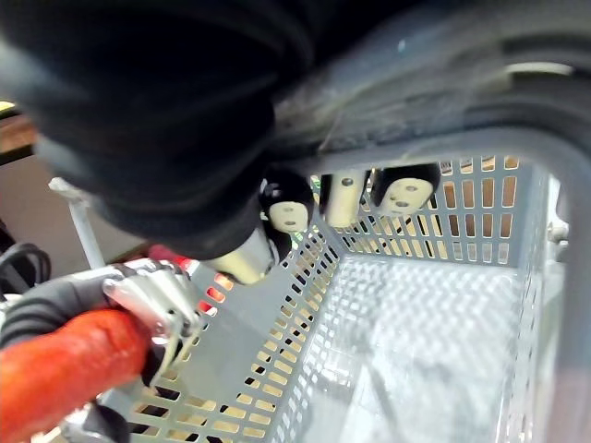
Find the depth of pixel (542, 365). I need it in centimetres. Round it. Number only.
8

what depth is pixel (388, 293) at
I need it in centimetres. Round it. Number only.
33

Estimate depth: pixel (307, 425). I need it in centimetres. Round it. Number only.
28

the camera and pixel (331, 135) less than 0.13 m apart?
yes

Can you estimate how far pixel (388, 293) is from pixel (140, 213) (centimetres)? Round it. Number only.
32

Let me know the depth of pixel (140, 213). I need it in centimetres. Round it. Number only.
7

